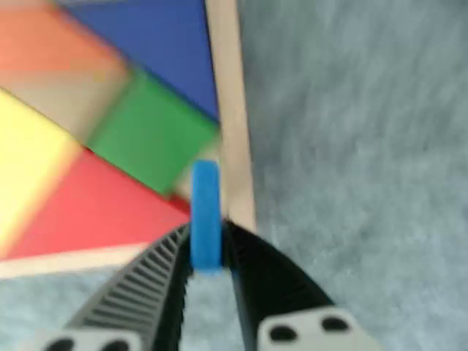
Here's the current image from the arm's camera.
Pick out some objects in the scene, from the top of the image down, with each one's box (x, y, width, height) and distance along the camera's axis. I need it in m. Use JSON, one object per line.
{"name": "dark blue triangle piece", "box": [64, 0, 155, 121], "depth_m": 0.107}
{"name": "orange puzzle piece", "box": [0, 5, 121, 74], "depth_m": 0.104}
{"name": "green puzzle piece", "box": [87, 69, 131, 126], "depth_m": 0.119}
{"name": "yellow puzzle piece", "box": [0, 89, 81, 168], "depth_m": 0.120}
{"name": "red triangle puzzle piece", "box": [6, 150, 183, 109], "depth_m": 0.132}

